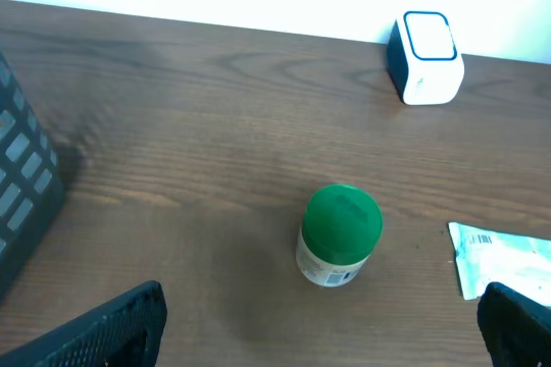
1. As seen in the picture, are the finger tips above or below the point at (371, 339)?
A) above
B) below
A
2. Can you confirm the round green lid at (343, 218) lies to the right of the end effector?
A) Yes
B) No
A
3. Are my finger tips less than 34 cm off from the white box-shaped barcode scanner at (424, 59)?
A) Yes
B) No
B
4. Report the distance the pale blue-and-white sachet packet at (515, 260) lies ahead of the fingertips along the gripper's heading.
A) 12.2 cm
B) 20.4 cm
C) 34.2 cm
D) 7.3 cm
B
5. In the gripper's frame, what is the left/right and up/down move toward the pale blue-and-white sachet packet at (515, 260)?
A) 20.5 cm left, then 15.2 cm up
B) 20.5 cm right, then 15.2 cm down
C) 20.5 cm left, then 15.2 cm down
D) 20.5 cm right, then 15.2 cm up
B
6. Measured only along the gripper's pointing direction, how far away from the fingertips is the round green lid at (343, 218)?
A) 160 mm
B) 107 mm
A
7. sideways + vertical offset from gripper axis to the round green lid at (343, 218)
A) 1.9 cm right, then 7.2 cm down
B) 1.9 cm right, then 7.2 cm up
A
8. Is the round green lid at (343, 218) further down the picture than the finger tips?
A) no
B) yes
A
